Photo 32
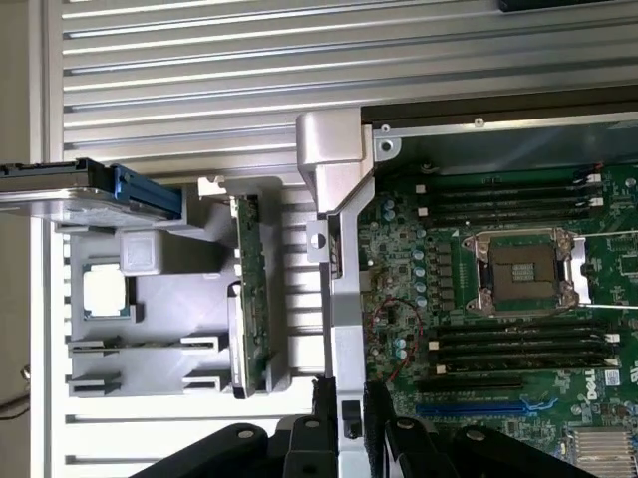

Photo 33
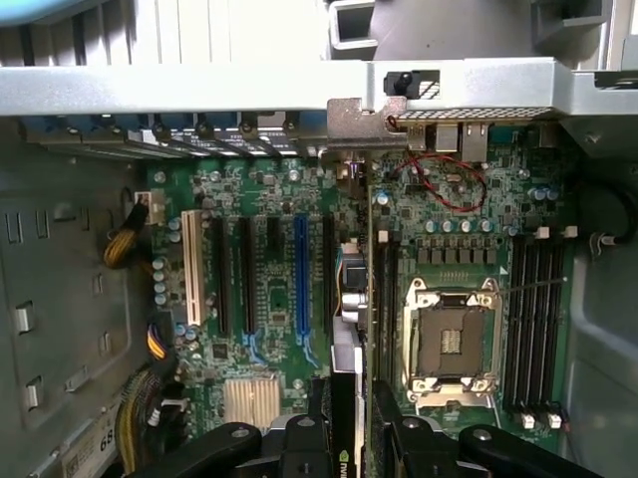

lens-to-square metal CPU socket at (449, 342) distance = 0.305 meters
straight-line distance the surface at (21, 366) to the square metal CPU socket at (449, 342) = 0.271 meters
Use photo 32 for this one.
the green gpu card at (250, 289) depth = 0.315 meters
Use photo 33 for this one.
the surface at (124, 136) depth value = 0.183 meters
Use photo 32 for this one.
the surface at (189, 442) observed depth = 0.381 meters
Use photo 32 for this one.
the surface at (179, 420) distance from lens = 0.383 meters
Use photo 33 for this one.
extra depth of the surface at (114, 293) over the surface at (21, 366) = 0.081 meters
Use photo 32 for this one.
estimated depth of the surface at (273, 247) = 0.381 meters
